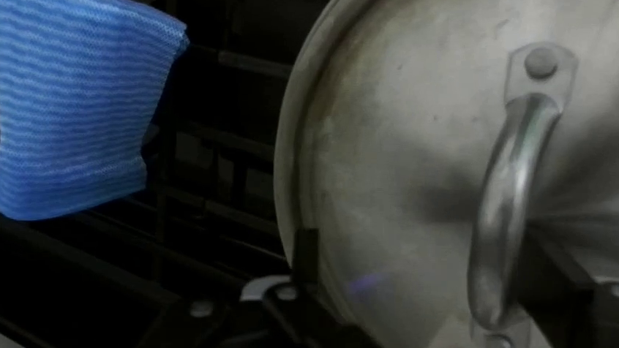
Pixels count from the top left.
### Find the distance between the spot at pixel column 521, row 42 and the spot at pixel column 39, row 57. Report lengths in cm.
Around 25.2 centimetres.

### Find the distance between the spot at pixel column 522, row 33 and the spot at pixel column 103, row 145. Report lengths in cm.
Around 27.0 centimetres.

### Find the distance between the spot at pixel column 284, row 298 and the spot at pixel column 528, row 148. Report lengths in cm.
Around 8.0 centimetres.

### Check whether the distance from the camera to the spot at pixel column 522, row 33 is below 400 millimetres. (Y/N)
Y.

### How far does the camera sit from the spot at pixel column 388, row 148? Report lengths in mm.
I'd estimate 202 millimetres.

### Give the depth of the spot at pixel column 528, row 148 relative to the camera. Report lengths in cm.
It's about 14.7 centimetres away.

